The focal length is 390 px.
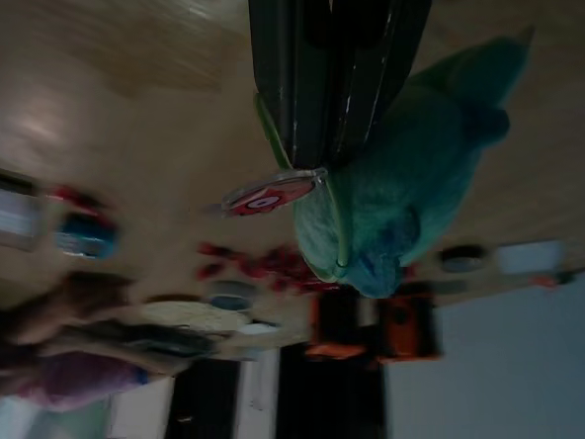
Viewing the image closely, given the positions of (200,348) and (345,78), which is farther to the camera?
(200,348)

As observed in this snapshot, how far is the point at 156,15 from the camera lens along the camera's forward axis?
0.20 m

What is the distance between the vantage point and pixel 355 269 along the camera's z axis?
11.2 cm

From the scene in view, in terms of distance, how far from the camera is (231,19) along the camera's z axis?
199mm

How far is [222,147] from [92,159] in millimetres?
107

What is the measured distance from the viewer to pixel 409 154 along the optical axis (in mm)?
96

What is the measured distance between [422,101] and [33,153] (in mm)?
309

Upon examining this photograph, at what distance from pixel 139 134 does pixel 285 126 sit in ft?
0.75

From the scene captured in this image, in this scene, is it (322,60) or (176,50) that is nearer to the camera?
(322,60)

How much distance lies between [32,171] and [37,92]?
104 millimetres

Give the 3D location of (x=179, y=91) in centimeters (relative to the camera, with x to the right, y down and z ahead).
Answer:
(-6.9, -7.8, 24.2)

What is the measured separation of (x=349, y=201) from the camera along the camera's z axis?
0.10 meters

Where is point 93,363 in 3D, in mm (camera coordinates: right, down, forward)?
(-454, 328, 887)

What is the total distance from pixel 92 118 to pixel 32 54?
52 mm

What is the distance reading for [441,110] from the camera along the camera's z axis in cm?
10.0

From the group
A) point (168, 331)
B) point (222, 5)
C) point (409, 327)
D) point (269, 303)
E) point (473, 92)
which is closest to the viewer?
point (473, 92)

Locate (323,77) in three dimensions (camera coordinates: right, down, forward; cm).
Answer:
(0.5, -2.5, 7.1)

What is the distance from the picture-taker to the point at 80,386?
867 millimetres

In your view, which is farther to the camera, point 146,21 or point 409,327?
point 409,327

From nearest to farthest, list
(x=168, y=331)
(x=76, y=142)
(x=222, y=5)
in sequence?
(x=222, y=5), (x=76, y=142), (x=168, y=331)

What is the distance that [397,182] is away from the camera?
0.10 m

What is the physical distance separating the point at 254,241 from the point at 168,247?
102 mm

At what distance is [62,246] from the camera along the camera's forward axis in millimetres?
403
